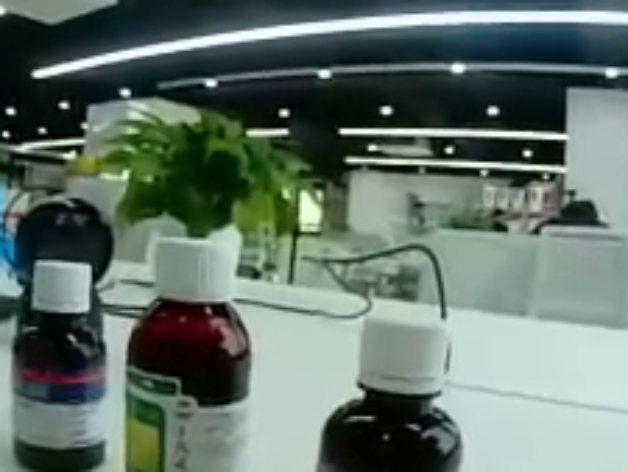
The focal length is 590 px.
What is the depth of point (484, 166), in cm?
503.3
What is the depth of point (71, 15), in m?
4.224
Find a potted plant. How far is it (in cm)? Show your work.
Position in the image: (205, 174)
Edge pixels: (107, 151), (296, 199)
Apparent size = √((296 - 107)² + (199 - 151)²) = 195 px
Real size ≈ 32.8 cm
Distance from the camera = focal length · real size / apparent size = 590 · 32.8 / 195 = 99.2 cm
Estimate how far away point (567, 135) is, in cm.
495.4
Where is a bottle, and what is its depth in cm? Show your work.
Position in the image: (188, 347)
Edge pixels: (126, 389), (247, 389)
Apparent size = 247 - 126 = 121 px
Real size ≈ 4.5 cm
Distance from the camera = focal length · real size / apparent size = 590 · 4.5 / 121 = 21.9 cm
